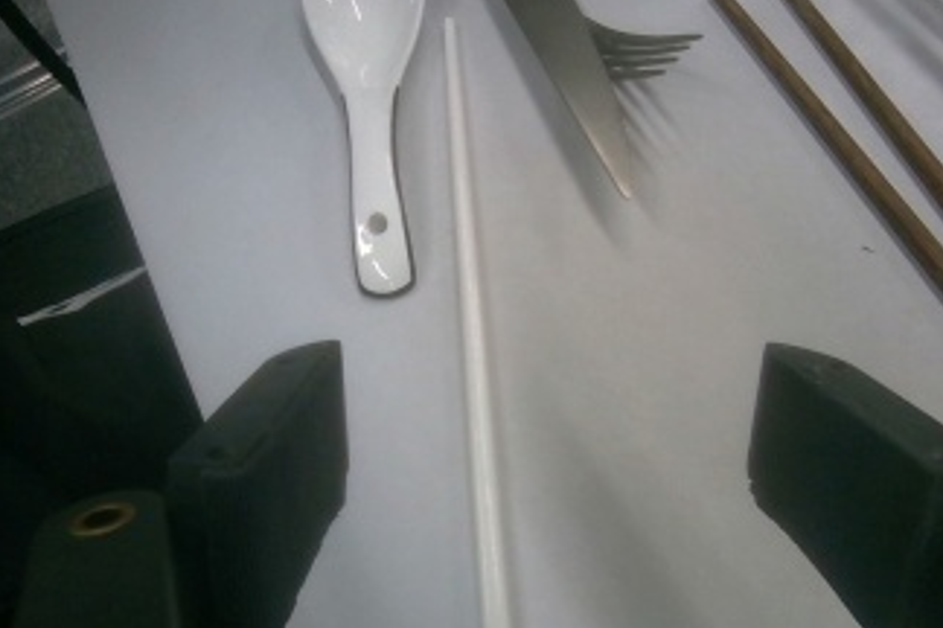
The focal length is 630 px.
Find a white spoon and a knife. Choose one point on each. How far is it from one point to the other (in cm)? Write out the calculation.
White spoon: at (362, 18), depth ≈ 21.1 cm
Knife: at (574, 77), depth ≈ 19.6 cm
Offset in the image plane ≈ 7.4 cm
Depth offset = 21.1 − 19.6 = 1.5 cm
Total distance = √(offset in the image plane² + depth offset²) = √(7.4² + 1.5²) = 7.6 cm
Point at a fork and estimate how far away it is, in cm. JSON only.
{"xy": [635, 53], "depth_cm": 20.9}
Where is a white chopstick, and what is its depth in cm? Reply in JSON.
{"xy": [481, 428], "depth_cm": 17.4}
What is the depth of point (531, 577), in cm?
16.1
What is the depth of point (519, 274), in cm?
18.9
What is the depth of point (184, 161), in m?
0.216
